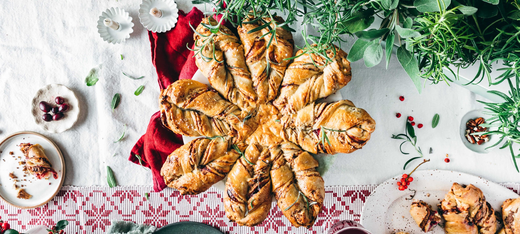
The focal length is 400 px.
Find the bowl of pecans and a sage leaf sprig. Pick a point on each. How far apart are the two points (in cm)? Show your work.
Bowl of pecans: pixel (474, 131), depth ≈ 62.8 cm
Sage leaf sprig: pixel (410, 139), depth ≈ 63.7 cm
Difference in the image plane ≈ 9.8 cm
Depth difference = 63.7 − 62.8 = 0.9 cm
Total distance = √(difference in the image plane² + depth difference²) = √(9.8² + 0.9²) = 9.8 cm
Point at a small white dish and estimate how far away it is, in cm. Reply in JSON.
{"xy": [50, 98], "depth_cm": 67.1}
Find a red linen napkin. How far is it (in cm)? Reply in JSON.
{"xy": [167, 74], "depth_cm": 64.1}
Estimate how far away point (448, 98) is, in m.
0.635
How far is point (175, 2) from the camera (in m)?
0.655
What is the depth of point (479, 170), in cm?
63.6
